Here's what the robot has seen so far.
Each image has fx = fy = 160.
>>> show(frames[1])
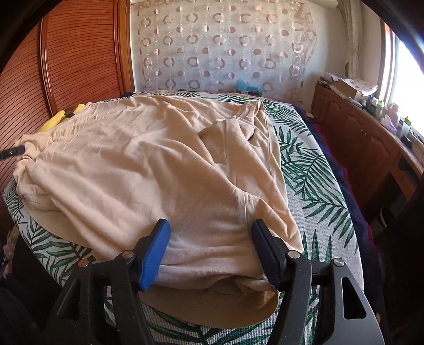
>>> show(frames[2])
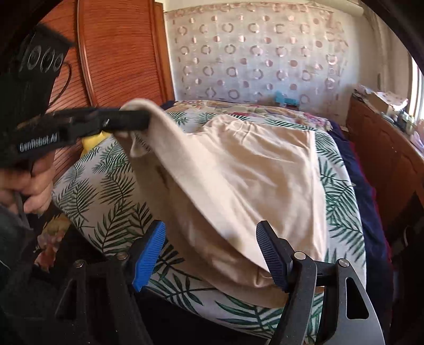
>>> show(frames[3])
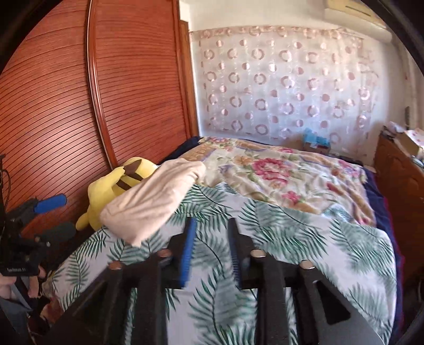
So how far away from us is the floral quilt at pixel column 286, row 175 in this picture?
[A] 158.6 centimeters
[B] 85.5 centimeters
[B] 85.5 centimeters
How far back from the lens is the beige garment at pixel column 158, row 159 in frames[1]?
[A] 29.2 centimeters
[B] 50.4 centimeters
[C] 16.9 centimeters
[C] 16.9 centimeters
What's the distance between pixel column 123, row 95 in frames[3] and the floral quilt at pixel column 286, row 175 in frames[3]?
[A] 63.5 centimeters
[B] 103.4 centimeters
[B] 103.4 centimeters
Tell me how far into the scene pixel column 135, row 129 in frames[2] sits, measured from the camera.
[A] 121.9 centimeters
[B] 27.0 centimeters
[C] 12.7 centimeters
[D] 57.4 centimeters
[C] 12.7 centimeters
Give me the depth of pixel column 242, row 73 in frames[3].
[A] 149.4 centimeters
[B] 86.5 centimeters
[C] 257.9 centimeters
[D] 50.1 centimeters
[A] 149.4 centimeters
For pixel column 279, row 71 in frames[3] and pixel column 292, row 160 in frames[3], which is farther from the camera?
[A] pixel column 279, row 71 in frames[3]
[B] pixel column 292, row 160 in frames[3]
[A] pixel column 279, row 71 in frames[3]
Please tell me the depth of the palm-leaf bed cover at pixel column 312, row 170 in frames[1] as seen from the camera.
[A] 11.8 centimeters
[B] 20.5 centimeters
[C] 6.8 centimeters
[B] 20.5 centimeters
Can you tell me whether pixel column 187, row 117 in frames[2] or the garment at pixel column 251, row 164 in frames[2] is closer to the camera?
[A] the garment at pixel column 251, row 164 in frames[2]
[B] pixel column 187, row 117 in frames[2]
[A] the garment at pixel column 251, row 164 in frames[2]
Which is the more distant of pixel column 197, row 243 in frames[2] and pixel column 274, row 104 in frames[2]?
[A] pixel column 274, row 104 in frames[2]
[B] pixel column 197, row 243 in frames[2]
[A] pixel column 274, row 104 in frames[2]
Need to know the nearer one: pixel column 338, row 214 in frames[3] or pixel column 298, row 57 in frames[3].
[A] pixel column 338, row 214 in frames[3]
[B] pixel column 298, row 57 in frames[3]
[A] pixel column 338, row 214 in frames[3]
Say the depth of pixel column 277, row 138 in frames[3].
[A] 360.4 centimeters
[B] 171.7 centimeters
[B] 171.7 centimeters
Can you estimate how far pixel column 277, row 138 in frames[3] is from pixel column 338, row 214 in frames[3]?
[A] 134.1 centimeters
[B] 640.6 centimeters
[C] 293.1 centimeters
[A] 134.1 centimeters
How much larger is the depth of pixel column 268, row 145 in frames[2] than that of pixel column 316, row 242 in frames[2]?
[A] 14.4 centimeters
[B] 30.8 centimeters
[A] 14.4 centimeters
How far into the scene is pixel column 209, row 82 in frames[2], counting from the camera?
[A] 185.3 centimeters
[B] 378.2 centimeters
[A] 185.3 centimeters
